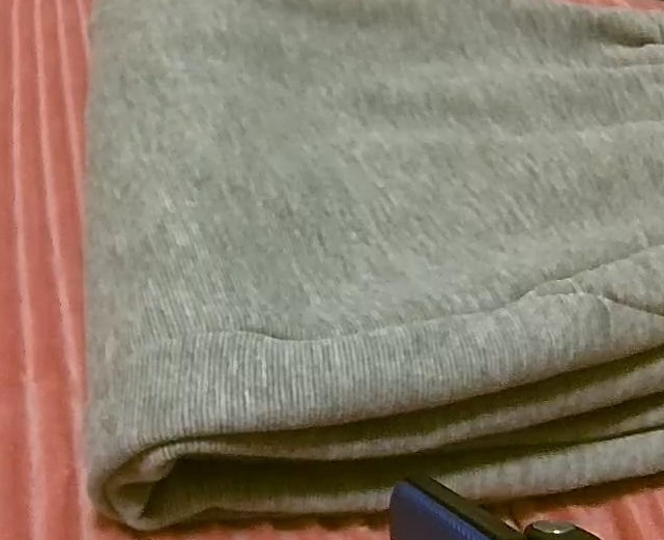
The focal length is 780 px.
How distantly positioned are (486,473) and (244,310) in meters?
0.09

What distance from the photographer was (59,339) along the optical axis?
0.24 metres

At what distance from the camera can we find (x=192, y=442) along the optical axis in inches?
7.00

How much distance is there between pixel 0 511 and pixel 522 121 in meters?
0.24

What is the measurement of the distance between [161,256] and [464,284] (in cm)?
8.8

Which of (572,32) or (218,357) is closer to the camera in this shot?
(218,357)

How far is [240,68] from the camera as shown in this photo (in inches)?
11.63

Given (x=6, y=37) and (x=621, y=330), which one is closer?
(x=621, y=330)

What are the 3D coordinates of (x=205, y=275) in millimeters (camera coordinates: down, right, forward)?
(1, -35, 210)

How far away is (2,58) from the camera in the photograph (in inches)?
15.56

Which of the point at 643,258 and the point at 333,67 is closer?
the point at 643,258

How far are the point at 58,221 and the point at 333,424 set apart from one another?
6.25 inches

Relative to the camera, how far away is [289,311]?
21.1 centimetres

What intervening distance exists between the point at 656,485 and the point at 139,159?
0.685 feet

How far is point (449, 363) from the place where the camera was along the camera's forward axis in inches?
7.70

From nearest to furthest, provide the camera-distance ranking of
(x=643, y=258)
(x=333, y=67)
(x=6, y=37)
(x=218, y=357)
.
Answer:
1. (x=218, y=357)
2. (x=643, y=258)
3. (x=333, y=67)
4. (x=6, y=37)

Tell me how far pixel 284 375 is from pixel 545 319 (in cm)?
7.4

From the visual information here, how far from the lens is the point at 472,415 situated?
0.667 feet

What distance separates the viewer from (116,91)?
0.28m

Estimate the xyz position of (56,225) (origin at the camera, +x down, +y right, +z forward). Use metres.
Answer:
(-0.018, -0.108, 0.291)

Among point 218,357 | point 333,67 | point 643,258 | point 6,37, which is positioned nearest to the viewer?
point 218,357

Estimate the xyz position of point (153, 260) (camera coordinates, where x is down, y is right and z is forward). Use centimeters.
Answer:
(-0.3, -5.0, 21.4)

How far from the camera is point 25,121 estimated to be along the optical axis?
0.35 metres
